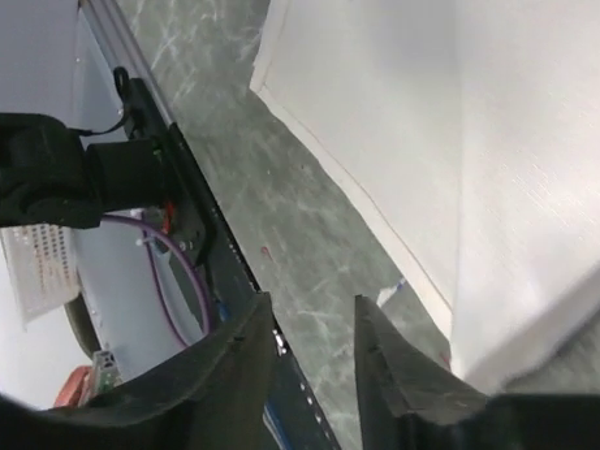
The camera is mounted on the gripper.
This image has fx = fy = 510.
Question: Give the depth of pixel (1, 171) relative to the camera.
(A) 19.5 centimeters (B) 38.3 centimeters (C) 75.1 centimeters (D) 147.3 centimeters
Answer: B

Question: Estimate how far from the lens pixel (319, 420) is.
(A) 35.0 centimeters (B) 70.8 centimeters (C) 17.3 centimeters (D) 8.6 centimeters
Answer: A

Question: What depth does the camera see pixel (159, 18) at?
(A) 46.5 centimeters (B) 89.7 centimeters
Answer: A

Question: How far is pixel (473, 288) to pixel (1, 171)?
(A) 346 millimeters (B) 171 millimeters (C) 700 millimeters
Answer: A

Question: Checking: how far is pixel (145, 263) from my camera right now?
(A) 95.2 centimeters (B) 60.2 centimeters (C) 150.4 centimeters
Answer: B

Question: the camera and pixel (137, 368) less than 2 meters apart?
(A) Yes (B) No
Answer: A

